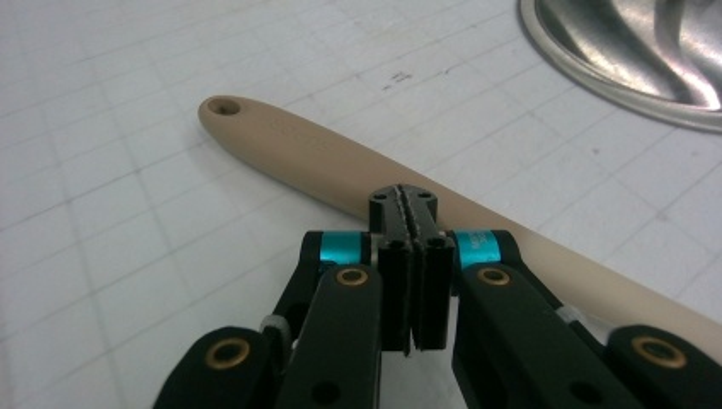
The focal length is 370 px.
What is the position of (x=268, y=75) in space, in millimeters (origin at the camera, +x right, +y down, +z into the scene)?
(-40, -56, 161)

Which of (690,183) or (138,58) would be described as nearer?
(690,183)

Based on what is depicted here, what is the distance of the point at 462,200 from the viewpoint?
104mm

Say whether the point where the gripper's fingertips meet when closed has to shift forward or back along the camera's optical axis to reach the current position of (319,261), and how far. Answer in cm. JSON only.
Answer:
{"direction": "back", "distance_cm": 3.4}

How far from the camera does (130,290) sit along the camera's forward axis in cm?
10.9

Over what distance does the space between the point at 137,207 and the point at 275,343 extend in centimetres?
9.1

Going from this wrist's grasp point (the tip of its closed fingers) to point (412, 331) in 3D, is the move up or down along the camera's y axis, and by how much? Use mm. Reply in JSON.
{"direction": "down", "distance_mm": 20}

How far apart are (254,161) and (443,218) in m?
0.067

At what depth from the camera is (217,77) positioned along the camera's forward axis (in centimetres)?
16.0

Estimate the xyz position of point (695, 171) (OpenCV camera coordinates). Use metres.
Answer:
(0.121, -0.012, 0.133)

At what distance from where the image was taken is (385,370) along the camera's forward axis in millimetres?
98

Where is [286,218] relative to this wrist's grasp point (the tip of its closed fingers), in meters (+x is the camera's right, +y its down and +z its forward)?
(-0.033, -0.002, 0.009)

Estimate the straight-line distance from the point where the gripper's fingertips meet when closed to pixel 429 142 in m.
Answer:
0.044

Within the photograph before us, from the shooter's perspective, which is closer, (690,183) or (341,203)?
(341,203)

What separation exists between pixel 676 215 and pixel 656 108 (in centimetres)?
5.2

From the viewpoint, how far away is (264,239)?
118 millimetres

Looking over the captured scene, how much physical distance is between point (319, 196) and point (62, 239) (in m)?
0.085

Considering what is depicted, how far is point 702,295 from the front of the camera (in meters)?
0.107

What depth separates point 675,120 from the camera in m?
0.146

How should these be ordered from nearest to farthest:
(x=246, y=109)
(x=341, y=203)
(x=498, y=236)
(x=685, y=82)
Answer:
(x=498, y=236) → (x=341, y=203) → (x=246, y=109) → (x=685, y=82)

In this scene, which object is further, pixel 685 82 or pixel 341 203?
pixel 685 82

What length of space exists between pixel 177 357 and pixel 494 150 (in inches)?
4.83

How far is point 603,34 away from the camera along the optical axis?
17.0cm

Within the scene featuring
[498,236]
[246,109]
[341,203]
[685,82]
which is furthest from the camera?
[685,82]

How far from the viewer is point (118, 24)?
183 mm

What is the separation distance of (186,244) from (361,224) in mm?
57

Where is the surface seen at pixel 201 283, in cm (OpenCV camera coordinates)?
(-4.8, 2.4, 11.1)
